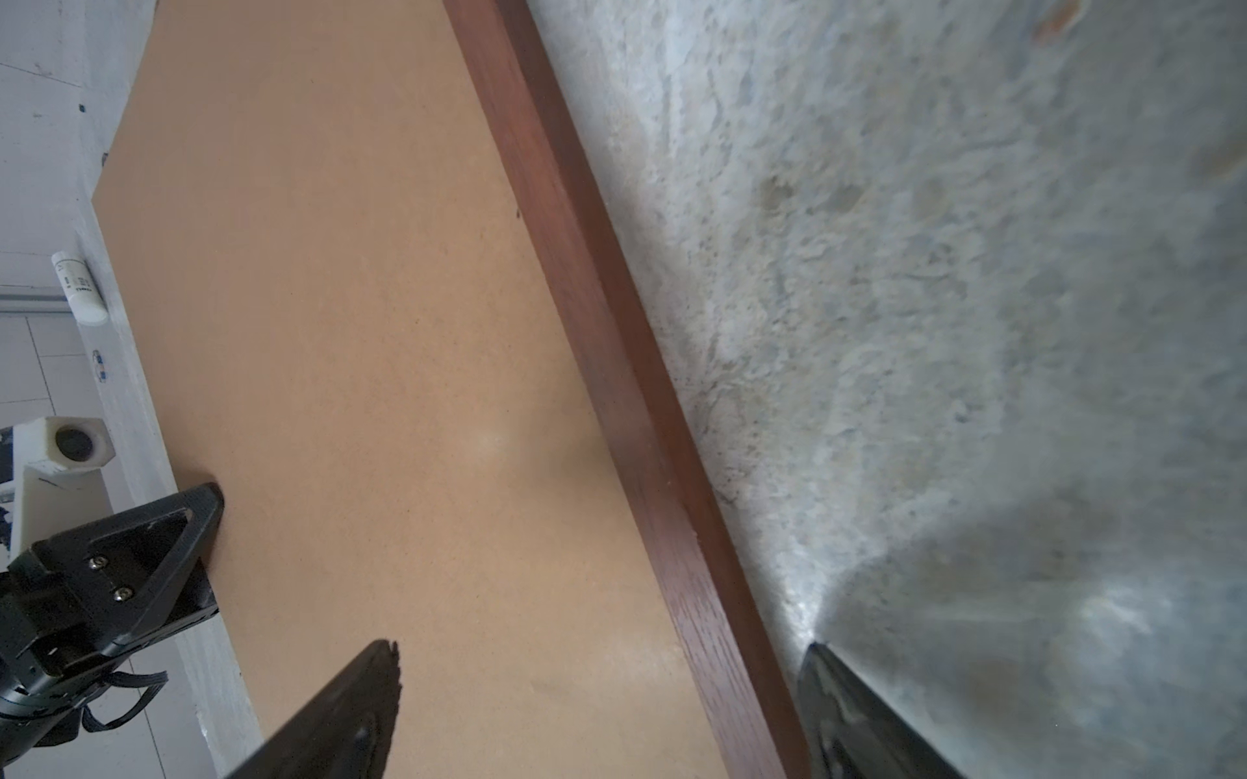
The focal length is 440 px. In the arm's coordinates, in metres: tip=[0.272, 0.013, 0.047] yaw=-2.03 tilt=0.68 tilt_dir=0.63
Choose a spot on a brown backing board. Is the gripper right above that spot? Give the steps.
Brown backing board: pixel (738, 691)
Spot straight below the gripper: (660, 603)
Error right in the image ~ 0.023 m
Error up in the image ~ -0.012 m
Image right, in the arm's axes = (cos(yaw), sin(yaw)) = (cos(-2.03), sin(-2.03)) = (-0.443, -0.896)
Image up, in the arm's axes = (-sin(yaw), cos(yaw)) = (0.896, -0.443)
Move = error right * image right + error up * image up = 0.023 * (-0.443, -0.896) + (-0.012) * (0.896, -0.443) = (-0.021, -0.015) m
New position = tip + move = (0.272, 0.013) + (-0.021, -0.015) = (0.251, -0.002) m
Length of the move = sqrt((-0.021)**2 + (-0.015)**2) = 0.026 m
Lined up (within 0.02 m)? 0.026 >= 0.02, so no
